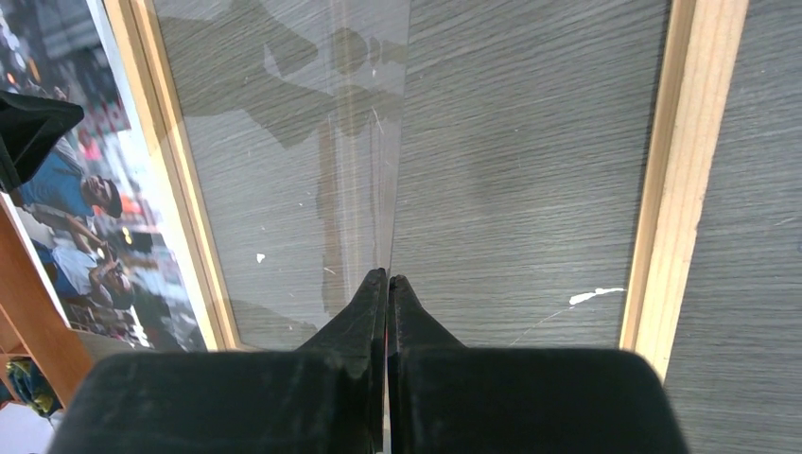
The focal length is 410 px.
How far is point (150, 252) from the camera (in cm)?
37.2
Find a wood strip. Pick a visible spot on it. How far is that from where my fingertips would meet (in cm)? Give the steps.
Where the fingertips would meet: at (387, 281), depth ≈ 14.9 cm
Wood strip: at (706, 23), depth ≈ 14.3 cm
Forward = object depth − fingertip depth = 14.3 − 14.9 = -0.6 cm
Right of the fingertips ≈ 11.2 cm
Down from the fingertips ≈ -9.2 cm
Total distance = √(forward² + right² + down²) = √((-0.6)² + 11.2² + (-9.2)²) = 14.5 cm
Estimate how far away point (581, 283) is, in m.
0.214
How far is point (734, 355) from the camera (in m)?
0.194
